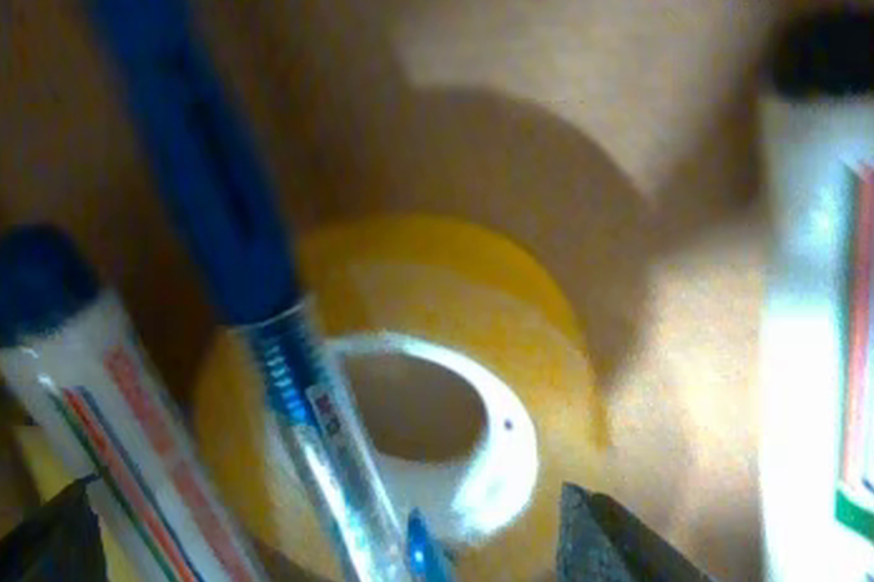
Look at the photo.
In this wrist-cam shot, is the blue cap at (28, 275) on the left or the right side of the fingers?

Left.

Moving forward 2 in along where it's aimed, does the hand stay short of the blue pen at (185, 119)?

No.

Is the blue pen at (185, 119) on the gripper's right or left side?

Left.

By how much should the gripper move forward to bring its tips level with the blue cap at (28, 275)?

About 0.9 cm.

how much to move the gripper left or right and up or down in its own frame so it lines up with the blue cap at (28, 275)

Left 3.4 cm / up 2.9 cm.

